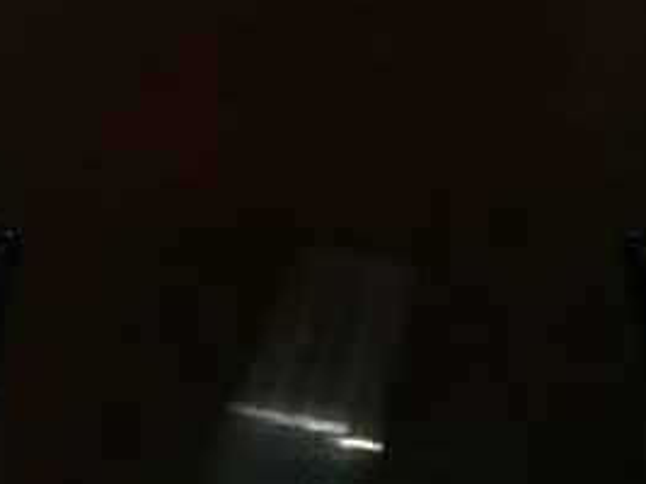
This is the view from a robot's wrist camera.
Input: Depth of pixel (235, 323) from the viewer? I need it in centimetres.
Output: Around 20.2 cm.
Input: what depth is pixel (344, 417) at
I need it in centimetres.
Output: I'd estimate 18.4 cm.
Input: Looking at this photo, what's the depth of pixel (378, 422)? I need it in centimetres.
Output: 18.3 cm, roughly.
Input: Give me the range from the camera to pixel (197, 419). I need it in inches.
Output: I'd estimate 7.3 in.
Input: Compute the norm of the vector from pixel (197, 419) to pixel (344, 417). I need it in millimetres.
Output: Straight line: 27 mm.
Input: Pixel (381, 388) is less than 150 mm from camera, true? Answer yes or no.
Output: No.
